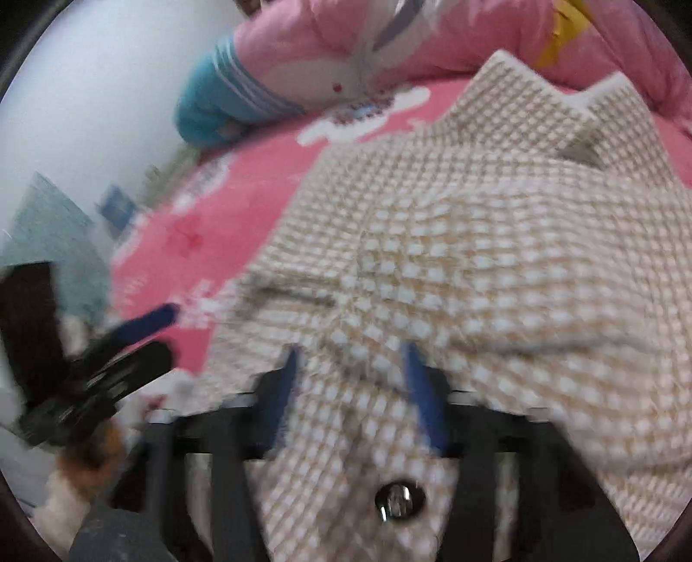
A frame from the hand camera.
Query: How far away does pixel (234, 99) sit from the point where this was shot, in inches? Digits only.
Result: 16.4
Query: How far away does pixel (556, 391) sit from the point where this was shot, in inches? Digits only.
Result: 3.8
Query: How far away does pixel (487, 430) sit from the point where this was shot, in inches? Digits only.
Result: 2.4
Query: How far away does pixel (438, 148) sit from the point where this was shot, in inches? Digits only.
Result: 8.6
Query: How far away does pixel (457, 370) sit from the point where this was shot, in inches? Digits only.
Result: 4.9
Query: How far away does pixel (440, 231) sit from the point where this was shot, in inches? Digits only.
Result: 6.1
